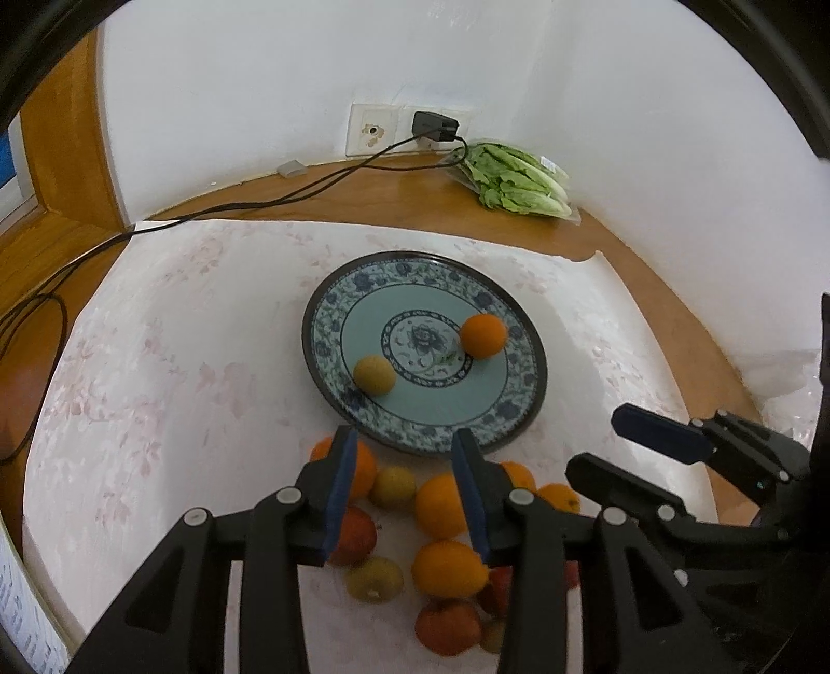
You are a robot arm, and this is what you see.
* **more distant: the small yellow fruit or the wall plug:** wall plug
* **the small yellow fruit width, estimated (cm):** 2.4
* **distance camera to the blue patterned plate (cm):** 24.0
